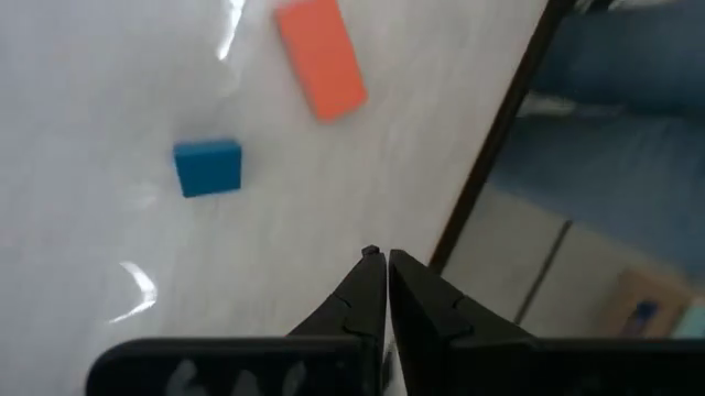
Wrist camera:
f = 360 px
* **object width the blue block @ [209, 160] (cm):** 3.0
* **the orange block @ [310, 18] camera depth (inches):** 6.8
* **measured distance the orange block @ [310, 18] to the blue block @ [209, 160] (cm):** 8.6
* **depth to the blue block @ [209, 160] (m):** 0.181
